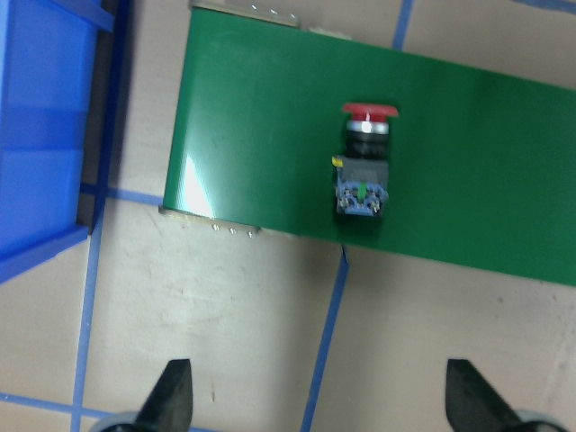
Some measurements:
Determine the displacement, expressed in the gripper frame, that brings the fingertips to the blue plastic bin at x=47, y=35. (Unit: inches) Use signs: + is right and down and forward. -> [-7.2, -6.7, +5.9]
